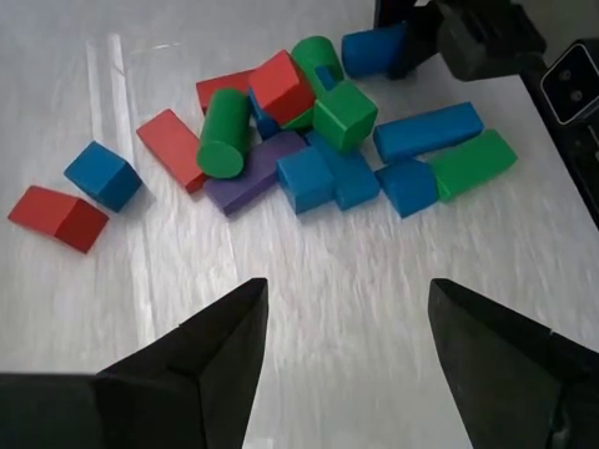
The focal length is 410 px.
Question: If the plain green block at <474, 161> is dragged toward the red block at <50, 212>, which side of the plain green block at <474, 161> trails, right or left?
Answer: right

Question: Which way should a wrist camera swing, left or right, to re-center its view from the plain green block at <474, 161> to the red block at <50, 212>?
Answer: left

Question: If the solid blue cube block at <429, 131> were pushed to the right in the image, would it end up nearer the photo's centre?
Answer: no

